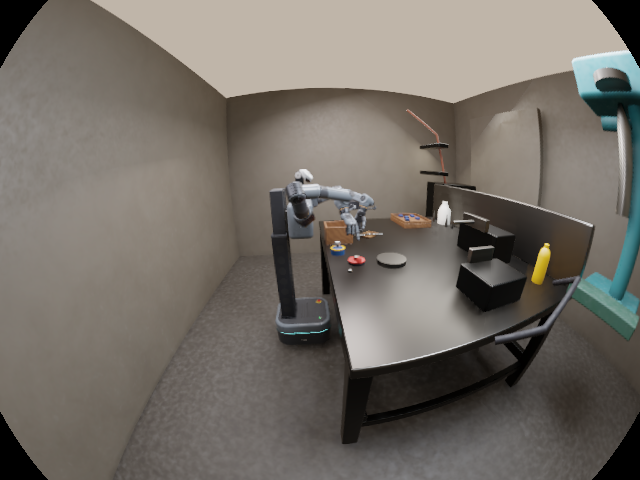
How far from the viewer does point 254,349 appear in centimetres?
166.0

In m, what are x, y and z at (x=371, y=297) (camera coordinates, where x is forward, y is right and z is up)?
(0.922, 0.226, -0.253)

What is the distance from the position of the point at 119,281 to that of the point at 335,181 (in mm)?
3157

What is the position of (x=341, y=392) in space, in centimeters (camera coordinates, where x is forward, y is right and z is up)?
(124.4, 14.7, -104.6)

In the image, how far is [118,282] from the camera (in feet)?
3.268

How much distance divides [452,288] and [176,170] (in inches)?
95.40

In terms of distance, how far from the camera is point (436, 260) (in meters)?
1.235

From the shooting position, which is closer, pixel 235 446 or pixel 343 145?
pixel 235 446

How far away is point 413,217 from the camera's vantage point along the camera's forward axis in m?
2.178

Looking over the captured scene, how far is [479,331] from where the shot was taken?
24.04 inches

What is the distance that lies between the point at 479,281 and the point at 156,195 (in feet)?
7.419

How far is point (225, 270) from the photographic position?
3.035 meters

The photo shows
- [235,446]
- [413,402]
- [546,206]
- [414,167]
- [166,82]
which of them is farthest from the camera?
[414,167]

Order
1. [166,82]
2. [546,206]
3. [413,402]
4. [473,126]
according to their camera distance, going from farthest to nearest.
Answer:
[473,126] → [546,206] → [166,82] → [413,402]

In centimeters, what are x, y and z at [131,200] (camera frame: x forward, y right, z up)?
(116.2, -137.6, 28.8)

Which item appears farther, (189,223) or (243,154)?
(243,154)

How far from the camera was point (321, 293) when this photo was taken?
252.7cm

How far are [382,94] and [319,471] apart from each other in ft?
14.651

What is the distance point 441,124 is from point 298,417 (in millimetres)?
4524

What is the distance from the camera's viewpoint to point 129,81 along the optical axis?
0.862 metres

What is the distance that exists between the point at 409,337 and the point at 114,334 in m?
1.657

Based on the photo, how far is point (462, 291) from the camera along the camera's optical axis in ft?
2.816

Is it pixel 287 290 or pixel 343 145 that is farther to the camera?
pixel 343 145
